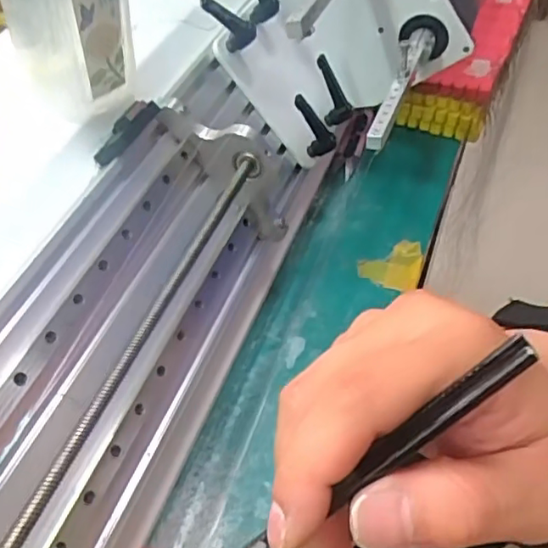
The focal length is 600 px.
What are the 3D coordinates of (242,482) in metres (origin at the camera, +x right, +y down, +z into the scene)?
(-0.019, 0.124, 0.354)

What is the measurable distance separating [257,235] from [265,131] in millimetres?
90

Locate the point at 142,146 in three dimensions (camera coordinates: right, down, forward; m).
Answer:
(-0.080, -0.078, 0.366)

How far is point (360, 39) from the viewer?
0.477 m

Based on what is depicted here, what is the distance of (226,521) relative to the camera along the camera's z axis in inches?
13.30

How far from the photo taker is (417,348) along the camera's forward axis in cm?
18.3

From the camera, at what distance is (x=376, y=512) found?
16.5 cm

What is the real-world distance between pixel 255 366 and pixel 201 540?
11.9 cm

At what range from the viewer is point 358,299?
0.444 meters

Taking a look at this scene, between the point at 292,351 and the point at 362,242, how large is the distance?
0.385ft

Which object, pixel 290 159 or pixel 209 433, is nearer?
pixel 209 433

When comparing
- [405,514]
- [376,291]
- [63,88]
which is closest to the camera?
[405,514]

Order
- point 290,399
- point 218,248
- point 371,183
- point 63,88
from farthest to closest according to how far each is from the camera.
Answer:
point 371,183 → point 218,248 → point 63,88 → point 290,399

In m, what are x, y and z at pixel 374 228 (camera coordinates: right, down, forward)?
(0.081, -0.036, 0.491)

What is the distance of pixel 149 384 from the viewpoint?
0.320 m

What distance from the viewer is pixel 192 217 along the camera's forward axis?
38.1 centimetres

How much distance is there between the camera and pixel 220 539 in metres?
0.330

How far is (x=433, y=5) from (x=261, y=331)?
10.44 inches

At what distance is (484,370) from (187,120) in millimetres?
267

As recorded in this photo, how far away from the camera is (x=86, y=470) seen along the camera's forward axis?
0.281 metres

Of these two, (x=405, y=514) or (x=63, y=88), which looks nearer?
(x=405, y=514)

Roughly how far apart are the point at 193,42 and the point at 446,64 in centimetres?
19.5

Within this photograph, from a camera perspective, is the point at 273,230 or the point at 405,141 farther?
the point at 405,141
